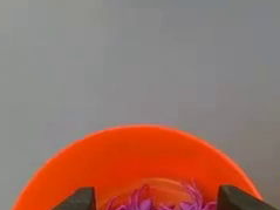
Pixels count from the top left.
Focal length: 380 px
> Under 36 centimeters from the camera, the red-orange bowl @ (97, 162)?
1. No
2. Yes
2. Yes
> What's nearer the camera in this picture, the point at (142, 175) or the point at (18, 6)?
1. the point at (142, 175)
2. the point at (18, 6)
1. the point at (142, 175)
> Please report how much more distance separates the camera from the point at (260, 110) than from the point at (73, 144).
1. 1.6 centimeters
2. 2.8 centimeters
2. 2.8 centimeters
